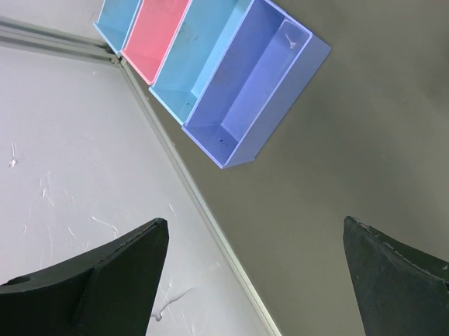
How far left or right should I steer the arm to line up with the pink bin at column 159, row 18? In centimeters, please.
Left 13 centimeters.
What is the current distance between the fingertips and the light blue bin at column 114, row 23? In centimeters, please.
44 centimeters.
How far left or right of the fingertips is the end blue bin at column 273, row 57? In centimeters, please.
Right 2 centimeters.
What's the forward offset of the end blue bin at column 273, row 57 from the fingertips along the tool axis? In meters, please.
0.27 meters.
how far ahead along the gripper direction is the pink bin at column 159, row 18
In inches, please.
14 inches.
